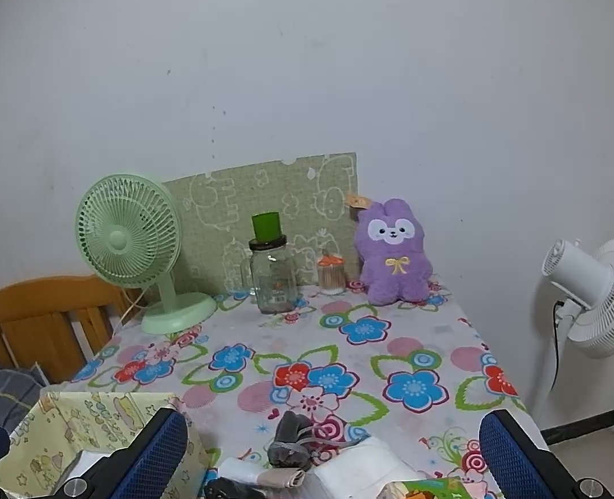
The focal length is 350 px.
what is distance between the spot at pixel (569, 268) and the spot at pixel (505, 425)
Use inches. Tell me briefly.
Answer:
They're about 26.3 inches apart.
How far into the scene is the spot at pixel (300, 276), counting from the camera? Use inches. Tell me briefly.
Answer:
It's roughly 31.3 inches from the lens.
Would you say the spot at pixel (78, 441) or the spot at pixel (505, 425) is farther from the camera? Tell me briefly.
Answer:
My answer is the spot at pixel (78, 441).
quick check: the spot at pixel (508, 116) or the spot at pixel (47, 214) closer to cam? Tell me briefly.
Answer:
It looks like the spot at pixel (508, 116) is nearer.
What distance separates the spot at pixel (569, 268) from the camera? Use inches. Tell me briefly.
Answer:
It's roughly 22.2 inches from the lens.
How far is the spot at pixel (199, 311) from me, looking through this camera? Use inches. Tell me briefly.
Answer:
Its depth is about 27.4 inches.
